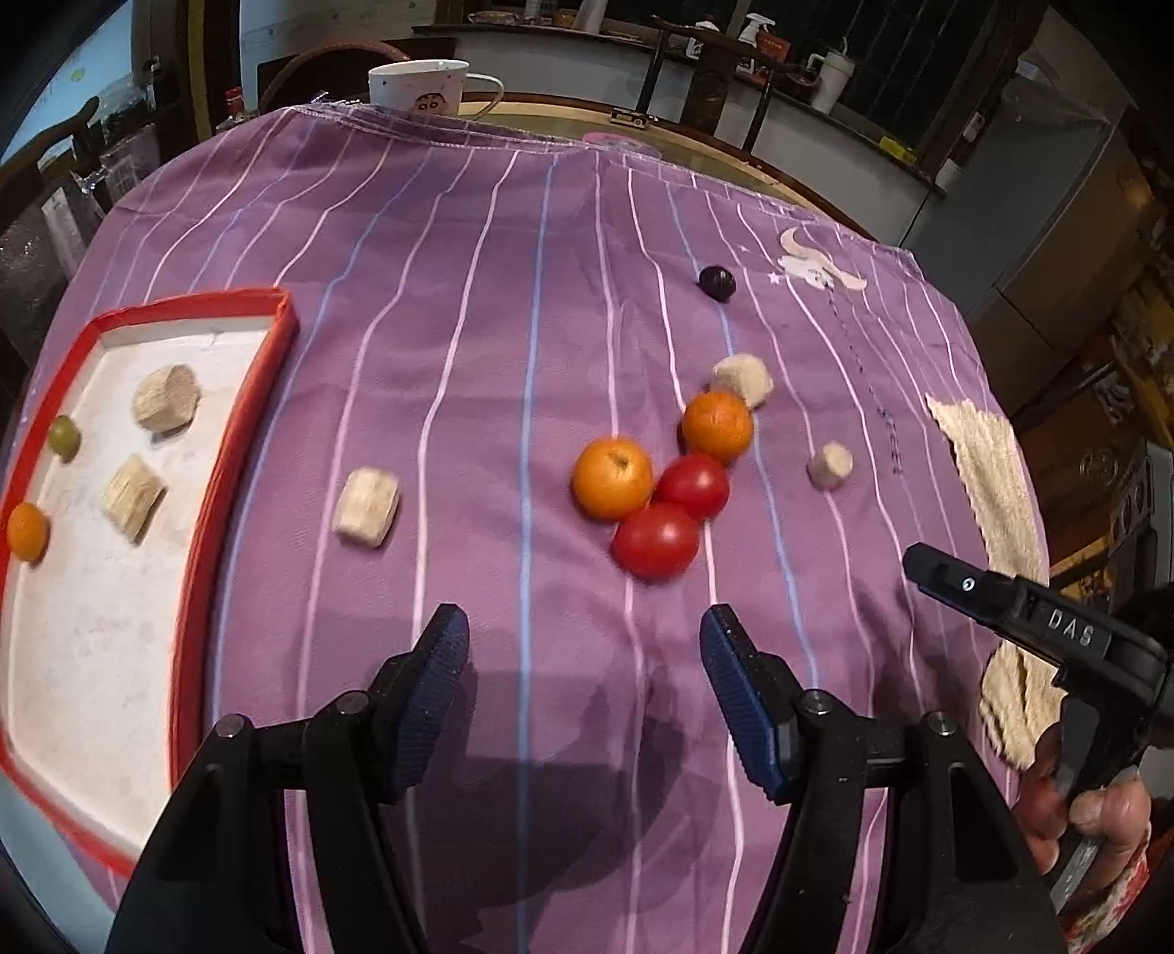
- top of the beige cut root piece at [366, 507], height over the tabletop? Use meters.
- 0.018m
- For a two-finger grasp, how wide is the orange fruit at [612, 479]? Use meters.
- 0.034m
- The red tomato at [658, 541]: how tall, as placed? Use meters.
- 0.024m
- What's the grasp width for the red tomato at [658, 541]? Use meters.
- 0.033m
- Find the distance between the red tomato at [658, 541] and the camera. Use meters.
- 0.172m
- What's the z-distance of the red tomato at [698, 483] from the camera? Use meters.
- 0.187m
